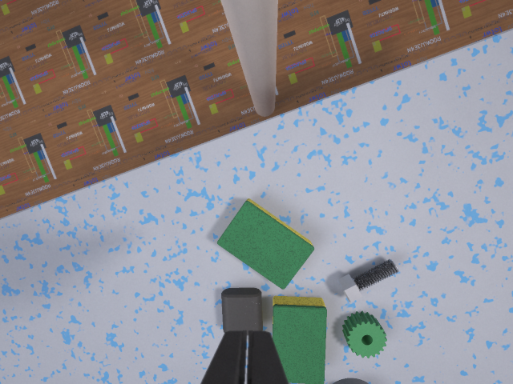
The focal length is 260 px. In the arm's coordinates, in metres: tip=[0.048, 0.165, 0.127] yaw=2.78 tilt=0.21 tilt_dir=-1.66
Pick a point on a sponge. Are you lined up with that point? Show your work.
Sponge: pixel (266, 244)
Spot straight below the gripper: (262, 236)
Error right in the picture ≈ 0.004 m
Error up in the picture ≈ -0.008 m
Picture right, in the arm's axes = (cos(yaw), sin(yaw)) = (cos(2.78), sin(2.78)) = (-0.935, 0.354)
Picture up, in the arm's axes = (-sin(yaw), cos(yaw)) = (-0.354, -0.935)
Move = error right · picture right + error up · picture up = 0.004 · (-0.935, 0.354) + (-0.008) · (-0.354, -0.935) = (-0.001, 0.009) m
Target = tip + move = (0.048, 0.165) + (-0.001, 0.009) = (0.047, 0.174) m
Length of the move = √((-0.001)² + 0.009²) = 0.009 m
Lined up (within 0.02 m)? 0.009 < 0.02, so yes
